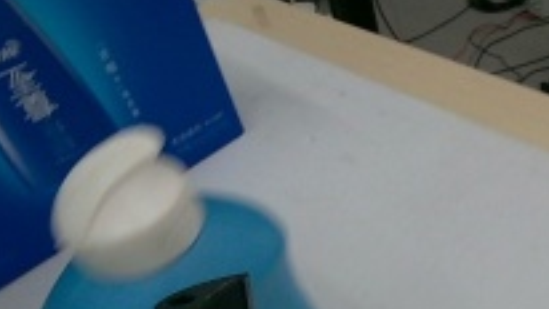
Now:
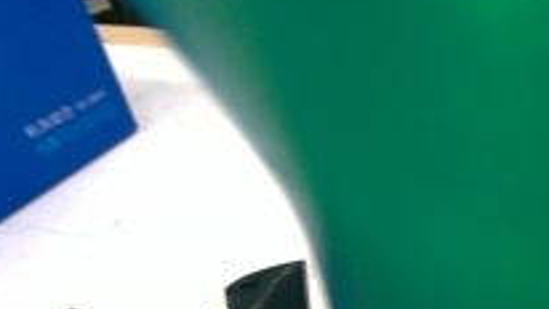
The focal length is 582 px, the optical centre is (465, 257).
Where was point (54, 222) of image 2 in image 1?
hidden
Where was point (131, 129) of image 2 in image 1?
[239, 133]
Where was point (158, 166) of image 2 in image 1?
[245, 169]
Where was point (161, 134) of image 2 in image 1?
[260, 138]
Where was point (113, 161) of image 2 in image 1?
[222, 158]
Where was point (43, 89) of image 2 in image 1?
[185, 115]
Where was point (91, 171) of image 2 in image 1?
[208, 164]
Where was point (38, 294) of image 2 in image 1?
hidden
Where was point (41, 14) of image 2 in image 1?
[188, 70]
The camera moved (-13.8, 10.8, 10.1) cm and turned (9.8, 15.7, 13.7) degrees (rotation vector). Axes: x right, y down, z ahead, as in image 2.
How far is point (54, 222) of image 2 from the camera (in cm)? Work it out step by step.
Same point in image 1: hidden, so can't triangulate
Estimated depth ~ 25.9 cm
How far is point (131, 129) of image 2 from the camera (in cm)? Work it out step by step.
Same point in image 1: (239, 133)
Lens distortion: small
With the camera's turn undone = (239, 133) rotated by (-9.8, -15.7, -13.7) degrees = (19, 308)
Disparity in y = 308 - 129 = 179 px
Pixels from centre = 308 - 257 = 51 px
Depth = (focal length * move down - pixels from centre * move ahead) / disparity = (582 * 10.8 - 51 * 10.1) / 179 = (6285.6 - 515.1) / 179 = 5770.5 / 179 = 32.2 cm
